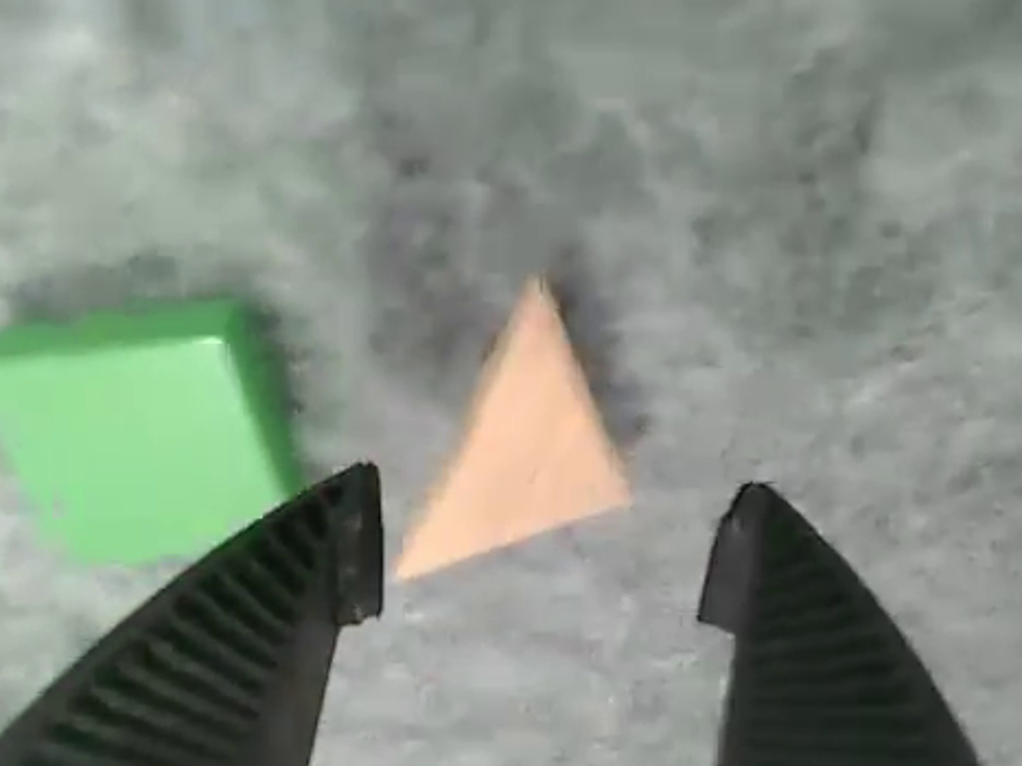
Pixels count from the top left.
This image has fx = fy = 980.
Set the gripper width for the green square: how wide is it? 1.4 inches
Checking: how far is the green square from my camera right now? 4.8 inches
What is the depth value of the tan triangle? 5.1 inches
